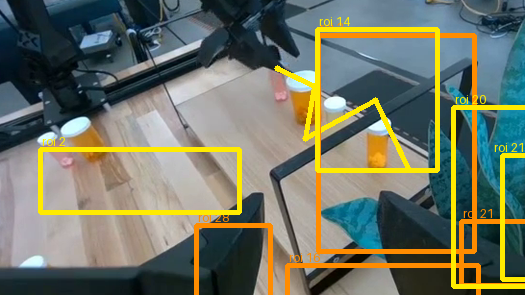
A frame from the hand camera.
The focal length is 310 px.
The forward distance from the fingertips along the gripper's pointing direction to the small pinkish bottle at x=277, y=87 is 40.9cm.
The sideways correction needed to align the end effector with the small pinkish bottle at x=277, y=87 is 3.7cm left.
